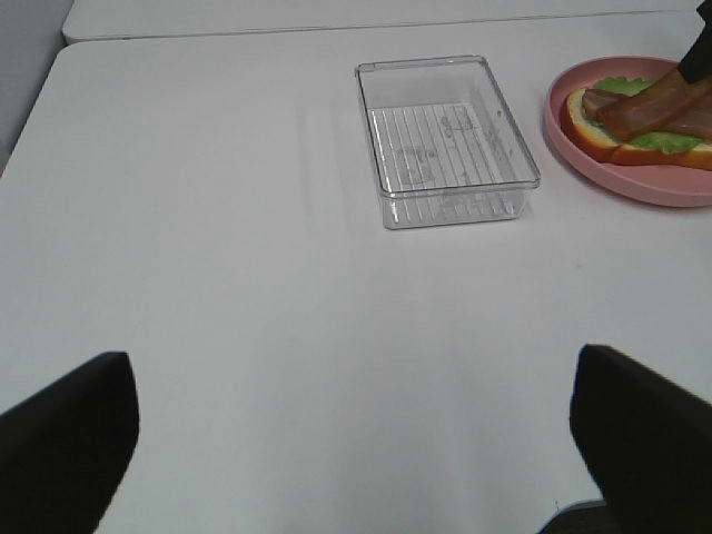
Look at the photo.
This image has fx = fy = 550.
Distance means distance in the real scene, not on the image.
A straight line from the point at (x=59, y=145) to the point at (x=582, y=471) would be 54 centimeters long.
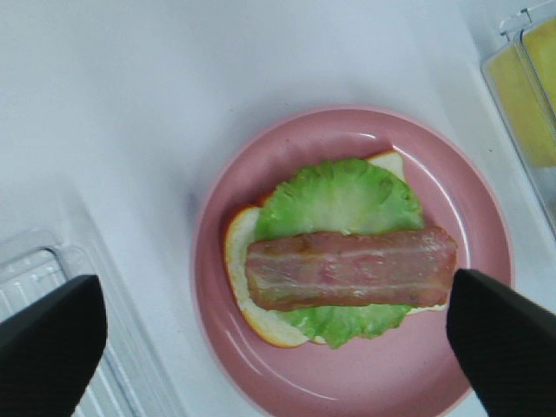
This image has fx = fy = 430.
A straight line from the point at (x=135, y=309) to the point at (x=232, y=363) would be 7 centimeters long.
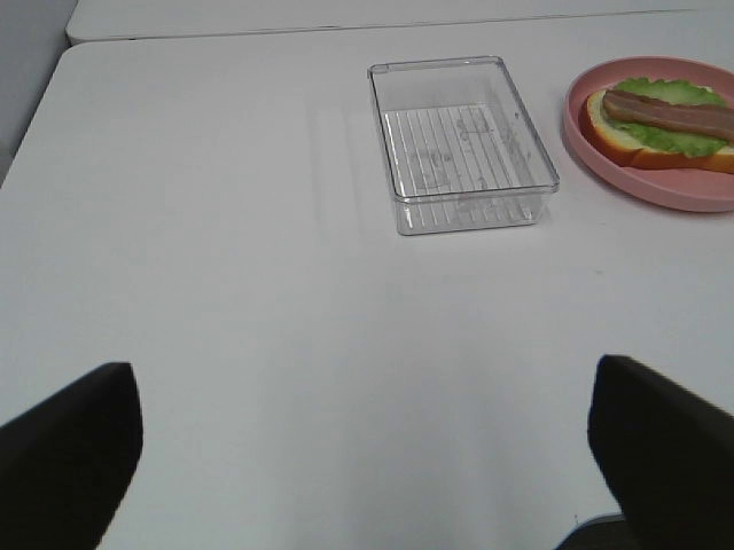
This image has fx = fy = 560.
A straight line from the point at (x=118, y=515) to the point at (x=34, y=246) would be 24 centimeters long.
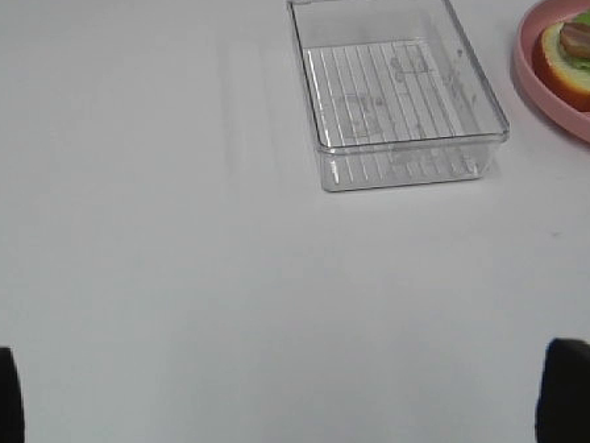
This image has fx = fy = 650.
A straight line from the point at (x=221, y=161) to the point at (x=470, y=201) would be 19 centimeters long.
